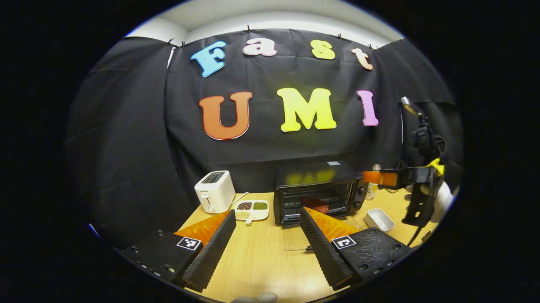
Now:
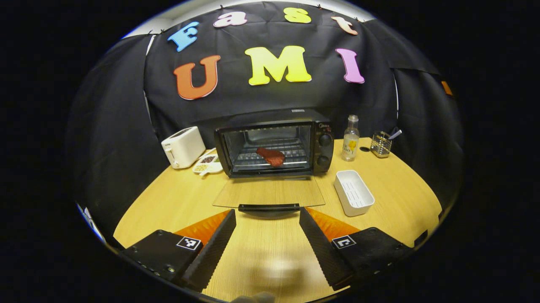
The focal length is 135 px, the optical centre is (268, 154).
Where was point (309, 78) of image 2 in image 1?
[334, 125]
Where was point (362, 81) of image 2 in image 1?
[376, 123]
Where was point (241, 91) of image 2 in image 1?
[272, 137]
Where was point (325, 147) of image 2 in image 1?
[362, 195]
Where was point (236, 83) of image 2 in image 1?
[267, 127]
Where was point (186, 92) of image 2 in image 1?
[214, 131]
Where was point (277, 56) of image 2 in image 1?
[307, 100]
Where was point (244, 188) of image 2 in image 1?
[295, 232]
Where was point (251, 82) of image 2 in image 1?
[283, 128]
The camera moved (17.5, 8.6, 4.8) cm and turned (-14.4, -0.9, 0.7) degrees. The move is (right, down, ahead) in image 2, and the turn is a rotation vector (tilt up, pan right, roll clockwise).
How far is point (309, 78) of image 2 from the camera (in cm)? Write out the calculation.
Same point in image 1: (334, 125)
Lens distortion: too large to triangulate
Depth ≈ 57.4 cm
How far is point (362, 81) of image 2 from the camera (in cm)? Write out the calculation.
Same point in image 1: (376, 123)
Lens distortion: too large to triangulate
Depth ≈ 52.9 cm
